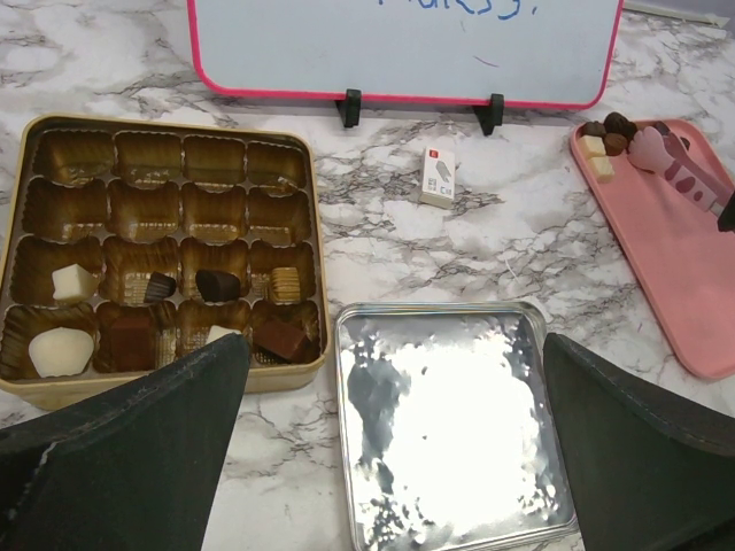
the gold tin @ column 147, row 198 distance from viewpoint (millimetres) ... 336
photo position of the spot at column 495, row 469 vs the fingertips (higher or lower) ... lower
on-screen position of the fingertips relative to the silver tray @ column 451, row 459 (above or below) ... above
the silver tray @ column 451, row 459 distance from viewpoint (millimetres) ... 366
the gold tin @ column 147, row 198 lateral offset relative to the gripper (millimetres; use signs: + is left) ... 176
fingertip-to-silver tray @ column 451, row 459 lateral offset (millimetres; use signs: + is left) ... -33
